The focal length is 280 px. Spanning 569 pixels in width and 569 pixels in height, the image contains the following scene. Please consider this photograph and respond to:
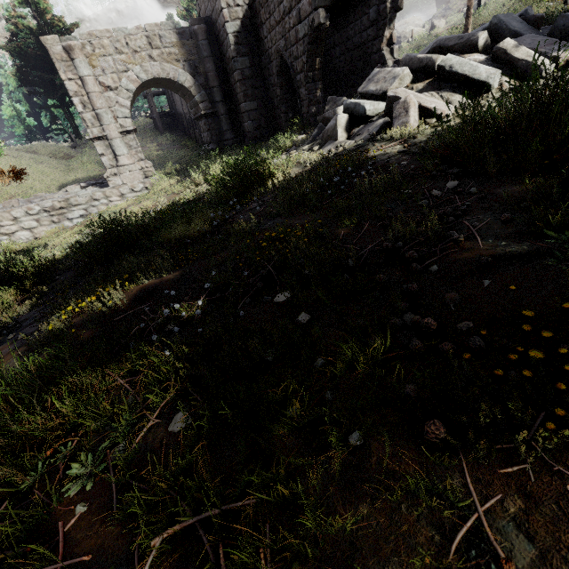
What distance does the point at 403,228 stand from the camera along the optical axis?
2.35 meters

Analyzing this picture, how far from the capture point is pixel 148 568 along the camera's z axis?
39.1 inches

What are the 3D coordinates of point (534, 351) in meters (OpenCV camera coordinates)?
(0.91, 0.24, 1.03)

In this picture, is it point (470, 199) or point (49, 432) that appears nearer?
point (49, 432)

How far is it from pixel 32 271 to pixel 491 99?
1019 cm

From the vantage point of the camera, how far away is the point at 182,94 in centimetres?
1591

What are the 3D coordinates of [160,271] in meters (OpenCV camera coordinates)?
(-1.52, -0.16, 3.49)

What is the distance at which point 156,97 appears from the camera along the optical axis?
64.0m

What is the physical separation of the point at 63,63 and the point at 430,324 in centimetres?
1791

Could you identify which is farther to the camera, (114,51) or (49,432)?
(114,51)

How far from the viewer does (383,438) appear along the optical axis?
1.04 metres

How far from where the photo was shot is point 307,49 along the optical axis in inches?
353

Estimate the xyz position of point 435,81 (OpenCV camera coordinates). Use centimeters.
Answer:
(301, -406, 569)

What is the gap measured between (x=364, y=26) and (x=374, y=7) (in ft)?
2.75

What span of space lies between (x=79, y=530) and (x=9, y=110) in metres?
58.8

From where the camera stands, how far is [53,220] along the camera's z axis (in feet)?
43.9

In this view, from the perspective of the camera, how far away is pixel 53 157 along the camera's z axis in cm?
2373

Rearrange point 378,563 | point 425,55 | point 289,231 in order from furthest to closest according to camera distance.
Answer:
point 425,55 → point 289,231 → point 378,563

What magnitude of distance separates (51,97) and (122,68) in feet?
103

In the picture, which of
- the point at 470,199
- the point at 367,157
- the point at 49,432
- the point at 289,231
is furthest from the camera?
the point at 367,157

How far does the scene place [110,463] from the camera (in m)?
1.52

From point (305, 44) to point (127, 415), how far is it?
37.4 feet

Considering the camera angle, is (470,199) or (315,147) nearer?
(470,199)
